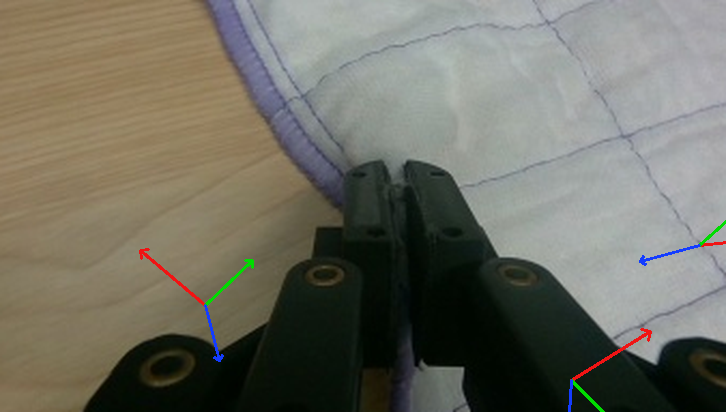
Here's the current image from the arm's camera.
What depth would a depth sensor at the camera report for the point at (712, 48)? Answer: ~5.9 inches
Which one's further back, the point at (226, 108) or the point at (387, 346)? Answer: the point at (226, 108)
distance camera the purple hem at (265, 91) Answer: ~5.0 inches
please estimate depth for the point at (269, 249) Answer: ~4.3 inches
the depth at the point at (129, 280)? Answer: ~4.1 inches
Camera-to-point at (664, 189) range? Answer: ~4.5 inches
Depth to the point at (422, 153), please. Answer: ~4.3 inches
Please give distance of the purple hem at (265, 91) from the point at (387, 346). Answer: ~3.1 inches
